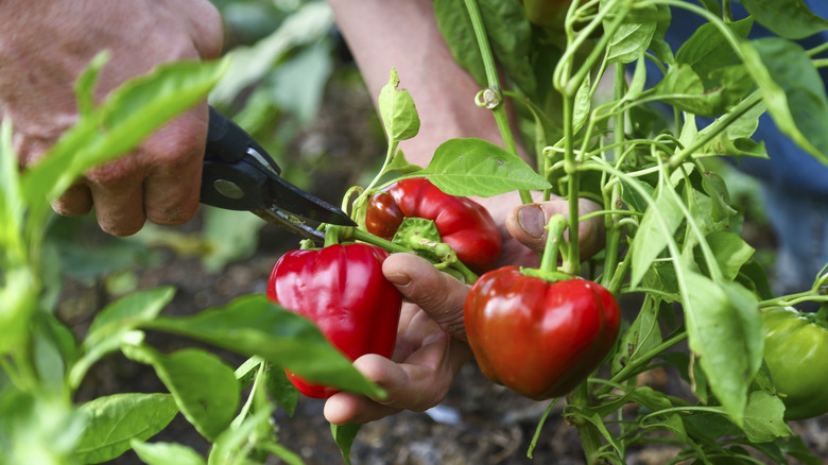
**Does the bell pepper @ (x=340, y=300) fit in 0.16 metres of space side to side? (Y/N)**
Y.

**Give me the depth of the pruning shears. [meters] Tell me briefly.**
Looking through the camera, the pruning shears is about 0.571 metres away.

